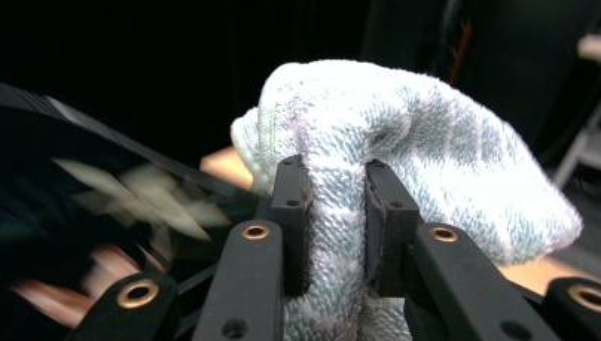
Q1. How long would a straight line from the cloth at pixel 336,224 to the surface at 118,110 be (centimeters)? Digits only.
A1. 108.0

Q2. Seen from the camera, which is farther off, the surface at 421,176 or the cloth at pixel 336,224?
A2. surface at 421,176

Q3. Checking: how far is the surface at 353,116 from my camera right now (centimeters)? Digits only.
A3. 9.7

